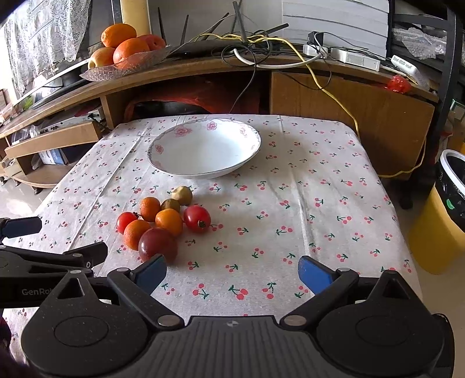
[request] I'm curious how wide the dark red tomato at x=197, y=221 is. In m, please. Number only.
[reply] 0.030
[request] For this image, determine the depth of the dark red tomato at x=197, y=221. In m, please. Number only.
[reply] 0.231
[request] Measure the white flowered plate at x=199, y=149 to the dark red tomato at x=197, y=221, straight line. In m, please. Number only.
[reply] 0.177
